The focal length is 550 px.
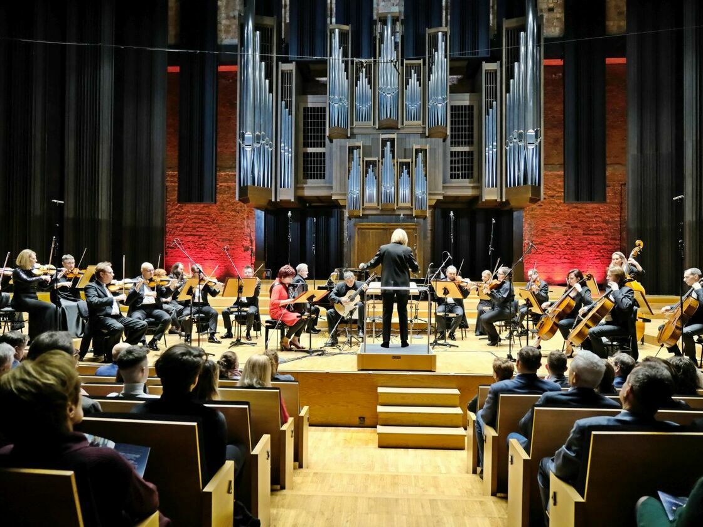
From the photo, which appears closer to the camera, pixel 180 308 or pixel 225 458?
pixel 225 458

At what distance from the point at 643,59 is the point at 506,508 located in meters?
9.73

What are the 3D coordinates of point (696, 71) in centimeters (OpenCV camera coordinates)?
(557, -310, 891)

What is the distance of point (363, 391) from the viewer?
4.90 metres

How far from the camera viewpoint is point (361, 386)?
4.90 meters

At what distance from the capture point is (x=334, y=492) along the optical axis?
3065 mm

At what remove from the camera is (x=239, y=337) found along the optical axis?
689 cm

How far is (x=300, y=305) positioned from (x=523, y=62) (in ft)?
22.3

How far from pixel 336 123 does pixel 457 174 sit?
8.39ft

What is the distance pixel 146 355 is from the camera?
2550 mm

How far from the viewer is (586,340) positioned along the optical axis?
5686mm

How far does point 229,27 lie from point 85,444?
11.6 meters

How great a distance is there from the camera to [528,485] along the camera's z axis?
2380mm

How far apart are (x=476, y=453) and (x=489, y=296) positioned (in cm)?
342

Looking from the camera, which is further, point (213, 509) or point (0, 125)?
point (0, 125)

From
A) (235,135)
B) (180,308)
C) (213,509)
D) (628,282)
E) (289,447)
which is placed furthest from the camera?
(235,135)

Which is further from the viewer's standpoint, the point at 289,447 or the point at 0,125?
the point at 0,125

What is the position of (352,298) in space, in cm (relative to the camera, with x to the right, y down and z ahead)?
(1, 38, 598)

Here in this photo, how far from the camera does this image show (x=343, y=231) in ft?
37.6

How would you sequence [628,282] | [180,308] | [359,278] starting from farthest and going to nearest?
[359,278] → [180,308] → [628,282]

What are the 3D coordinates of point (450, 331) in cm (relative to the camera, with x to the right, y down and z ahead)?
(131, 91, 736)

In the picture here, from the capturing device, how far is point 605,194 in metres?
11.1

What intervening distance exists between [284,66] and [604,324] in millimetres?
8009
